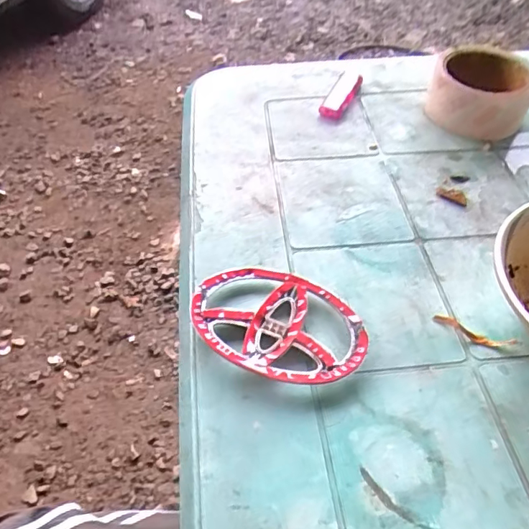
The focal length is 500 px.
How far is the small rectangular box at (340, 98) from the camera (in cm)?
51.2
